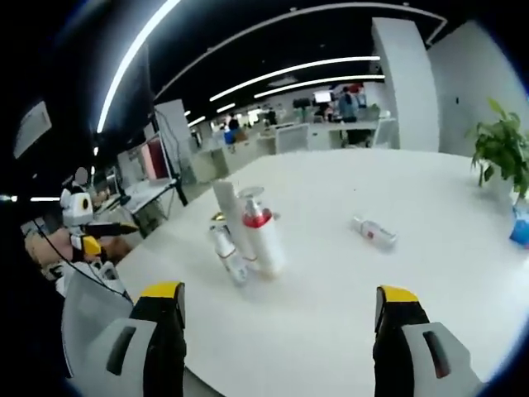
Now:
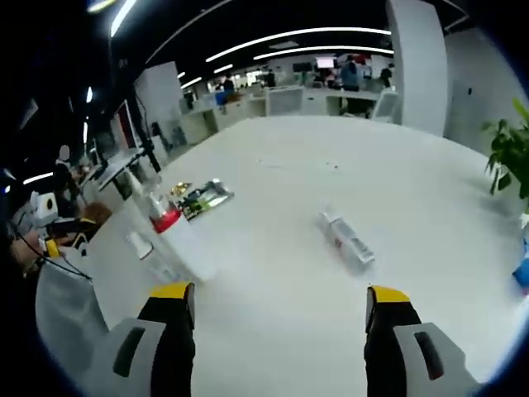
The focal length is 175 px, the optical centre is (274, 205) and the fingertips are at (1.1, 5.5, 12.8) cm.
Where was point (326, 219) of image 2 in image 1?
[358, 222]
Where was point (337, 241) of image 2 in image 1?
[370, 233]
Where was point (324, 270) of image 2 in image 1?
[364, 253]
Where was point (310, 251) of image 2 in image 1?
[351, 244]
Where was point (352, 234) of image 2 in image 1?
[379, 227]
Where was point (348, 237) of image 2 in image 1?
[377, 229]
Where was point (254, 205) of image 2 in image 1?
[299, 220]
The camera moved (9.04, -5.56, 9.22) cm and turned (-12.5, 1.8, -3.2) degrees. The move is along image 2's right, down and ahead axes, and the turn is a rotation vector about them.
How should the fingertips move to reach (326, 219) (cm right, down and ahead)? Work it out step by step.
Match in image 1: (358, 222)
Lens distortion: small
With the camera's turn undone = (358, 222) rotated by (12.5, -1.8, 3.2) degrees = (351, 188)
Shift in y = 188 - 219 = -31 px
Pixels from centre = 188 - 205 = -17 px
Depth = (focal length * move down - pixels from centre * move ahead) / shift = (175 * (-5.56) - (-17) * 9.22) / (-31) = (-973 - (-156.74)) / (-31) = -816.26 / (-31) = 26.3 cm
Right of the camera ≈ 8.1 cm
Down from the camera ≈ 2.2 cm
From the fingertips = (right, down, depth) - fingertips = (8.1, 2.2, 26.3) - (1.1, 5.5, 12.8) = (7.0, -3.3, 13.5) cm
Between the fingers? no
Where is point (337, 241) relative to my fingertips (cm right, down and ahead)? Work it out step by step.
Match in image 1: (370, 233)
Lens distortion: too large to triangulate
Estimated depth ≈ 23.2 cm
Right of the camera ≈ 8.9 cm
Down from the camera ≈ 5.2 cm
From the fingertips = (right, down, depth) - fingertips = (8.9, 5.2, 23.2) - (1.1, 5.5, 12.8) = (7.8, -0.3, 10.4) cm
Between the fingers? no
